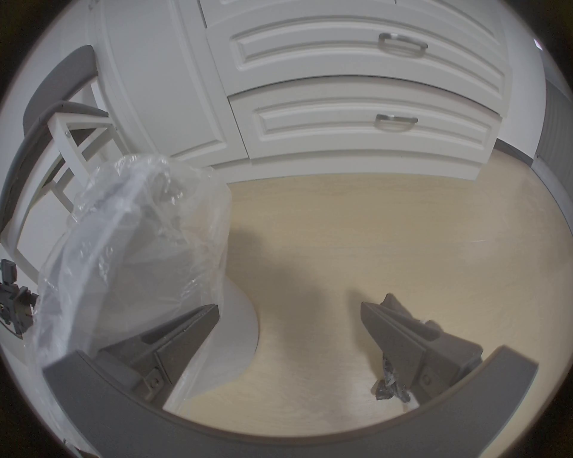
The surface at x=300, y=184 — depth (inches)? approximately 17.3 inches
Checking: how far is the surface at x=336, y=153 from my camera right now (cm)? approximately 38.9 centimetres
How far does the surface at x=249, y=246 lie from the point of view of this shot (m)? approximately 0.332 metres
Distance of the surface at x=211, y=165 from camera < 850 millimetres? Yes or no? yes
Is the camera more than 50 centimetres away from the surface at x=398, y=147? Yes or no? no
